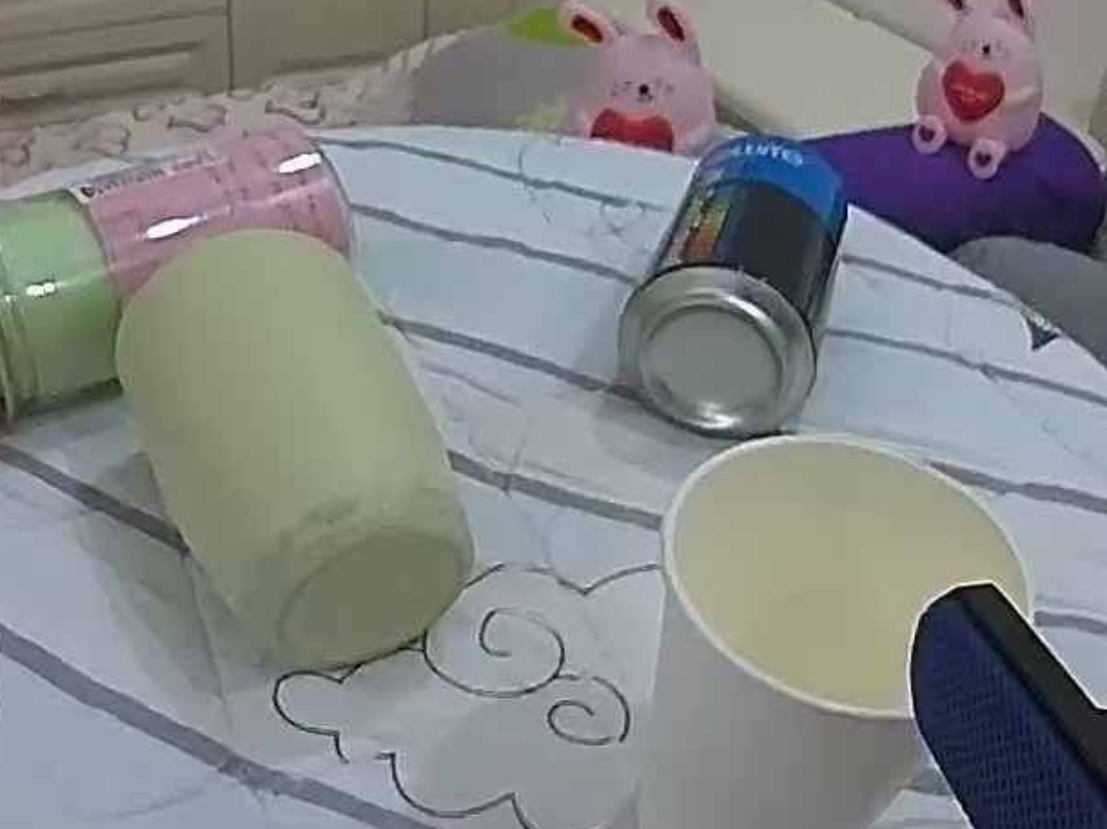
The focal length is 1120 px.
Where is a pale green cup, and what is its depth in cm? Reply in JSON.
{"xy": [282, 419], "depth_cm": 26.5}
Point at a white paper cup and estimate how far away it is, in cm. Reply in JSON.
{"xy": [806, 557], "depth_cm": 22.4}
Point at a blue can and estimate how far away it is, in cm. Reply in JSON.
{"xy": [724, 312], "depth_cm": 33.0}
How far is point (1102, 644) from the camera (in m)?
0.267
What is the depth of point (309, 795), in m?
0.236
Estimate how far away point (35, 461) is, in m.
0.331
